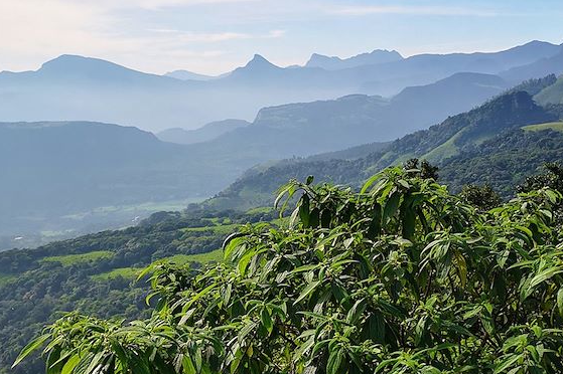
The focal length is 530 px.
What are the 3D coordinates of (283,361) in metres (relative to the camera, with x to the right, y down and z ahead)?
(0.01, 1.38, 4.15)

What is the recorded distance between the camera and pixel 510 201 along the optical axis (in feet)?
16.4

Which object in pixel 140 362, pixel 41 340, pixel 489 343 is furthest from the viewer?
pixel 489 343

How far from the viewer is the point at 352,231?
13.9ft

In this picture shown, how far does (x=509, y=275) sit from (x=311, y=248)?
134cm

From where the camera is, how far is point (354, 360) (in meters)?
2.41

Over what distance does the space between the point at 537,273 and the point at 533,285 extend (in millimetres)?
162

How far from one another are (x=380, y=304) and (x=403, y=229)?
1076 millimetres

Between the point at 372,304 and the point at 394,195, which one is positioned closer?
the point at 372,304

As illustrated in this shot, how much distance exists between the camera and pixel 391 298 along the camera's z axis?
3.56 metres

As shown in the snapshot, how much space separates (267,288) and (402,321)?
87 cm

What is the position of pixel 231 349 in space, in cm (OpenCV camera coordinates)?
(-29, 94, 303)

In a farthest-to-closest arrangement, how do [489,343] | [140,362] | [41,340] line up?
[489,343] → [41,340] → [140,362]

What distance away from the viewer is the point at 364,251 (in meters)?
3.86

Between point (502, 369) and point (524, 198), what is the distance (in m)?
2.70

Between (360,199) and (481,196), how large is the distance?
2614cm

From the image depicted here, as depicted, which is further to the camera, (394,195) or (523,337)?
(394,195)

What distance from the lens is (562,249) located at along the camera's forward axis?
354 cm

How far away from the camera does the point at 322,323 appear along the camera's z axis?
2708mm

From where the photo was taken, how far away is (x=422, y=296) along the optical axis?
441 cm

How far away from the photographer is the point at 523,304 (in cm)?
357

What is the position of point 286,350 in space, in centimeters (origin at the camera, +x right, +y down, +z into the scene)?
(3, 113, 361)

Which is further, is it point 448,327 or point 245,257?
point 245,257
